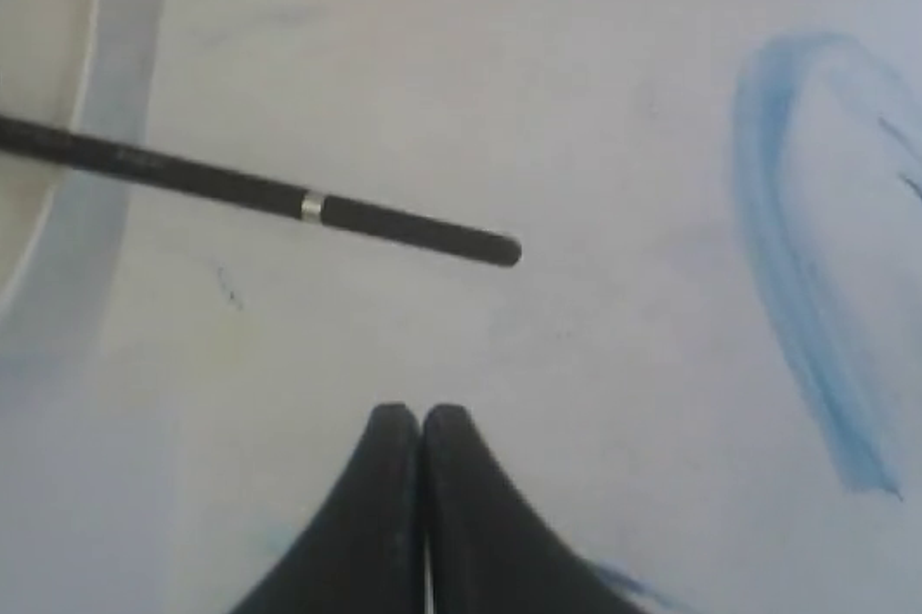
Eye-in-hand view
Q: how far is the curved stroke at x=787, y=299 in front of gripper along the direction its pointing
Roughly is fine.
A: About 14 centimeters
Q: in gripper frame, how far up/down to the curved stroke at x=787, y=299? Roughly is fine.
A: 3 centimeters down
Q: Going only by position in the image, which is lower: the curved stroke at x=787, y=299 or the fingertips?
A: The fingertips
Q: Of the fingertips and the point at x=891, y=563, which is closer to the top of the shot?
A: The fingertips
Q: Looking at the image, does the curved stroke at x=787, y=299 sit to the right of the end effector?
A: Yes
